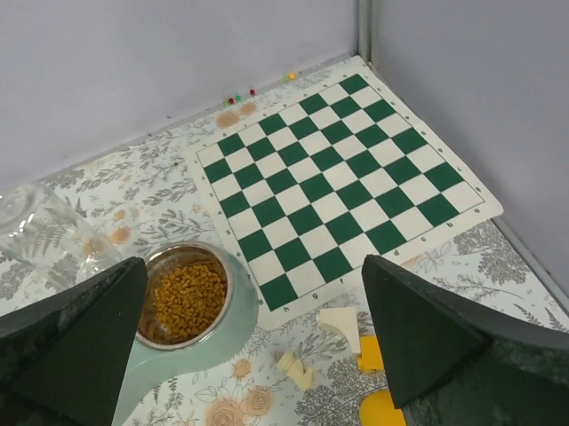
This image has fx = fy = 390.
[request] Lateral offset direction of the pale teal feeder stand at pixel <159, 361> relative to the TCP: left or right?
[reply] left
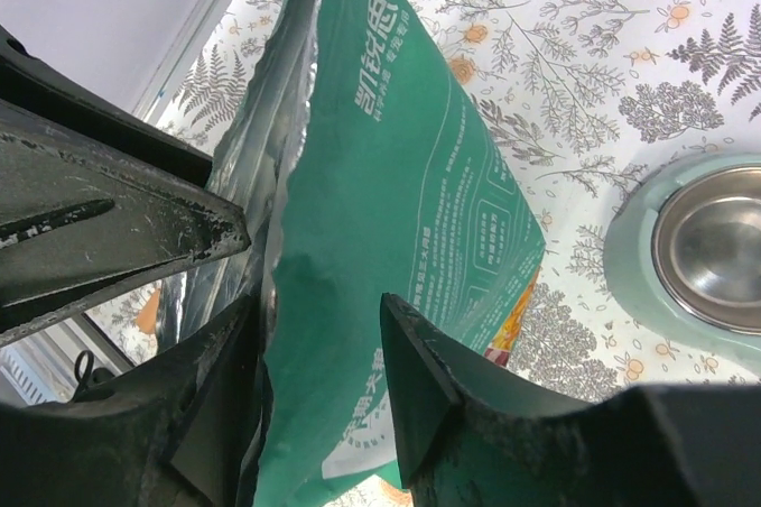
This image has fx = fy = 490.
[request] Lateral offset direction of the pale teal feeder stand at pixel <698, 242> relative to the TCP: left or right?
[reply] right
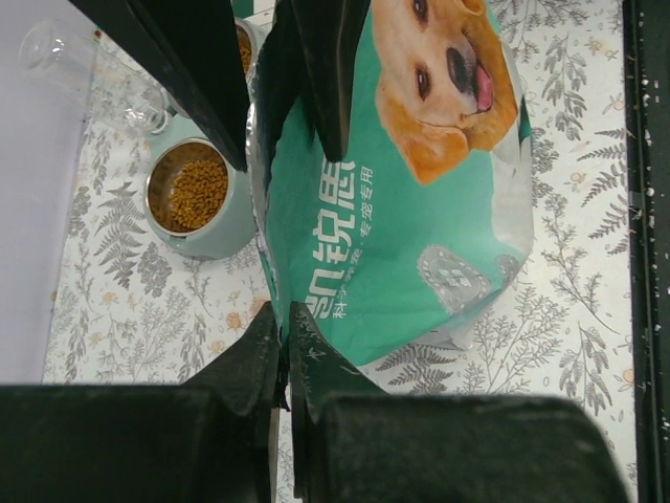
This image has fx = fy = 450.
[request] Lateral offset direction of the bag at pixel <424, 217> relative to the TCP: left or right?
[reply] right
